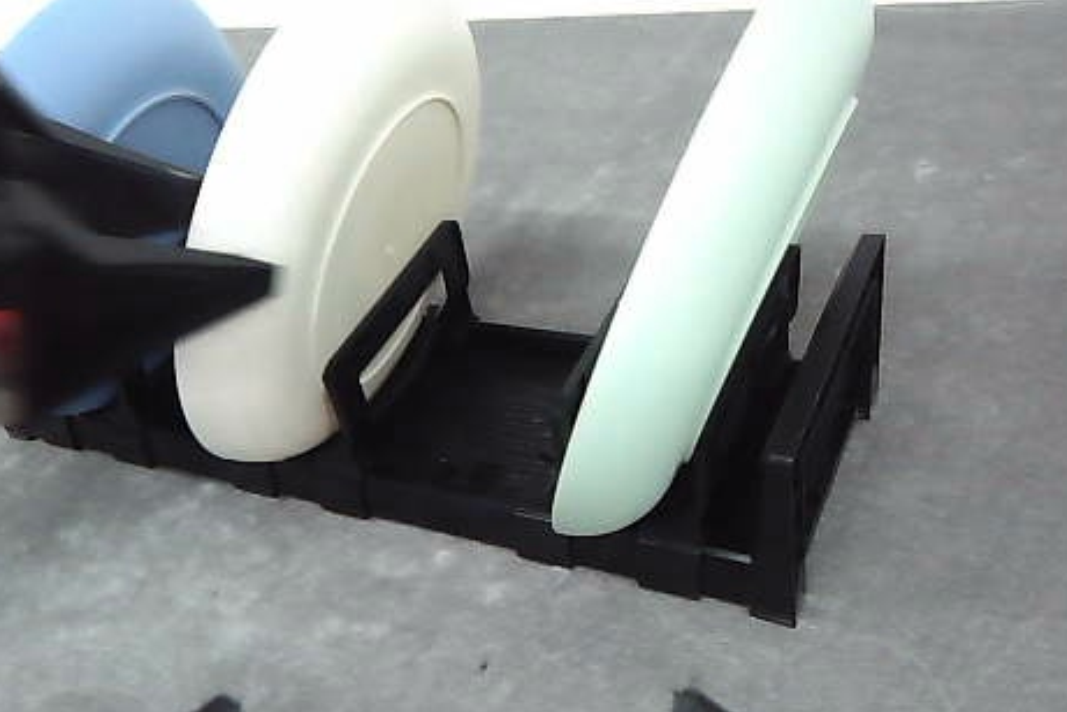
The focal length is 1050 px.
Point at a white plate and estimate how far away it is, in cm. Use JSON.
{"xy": [346, 149], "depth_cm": 34.8}
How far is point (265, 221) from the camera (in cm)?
33.8
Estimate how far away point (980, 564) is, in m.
0.352
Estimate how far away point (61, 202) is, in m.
0.370
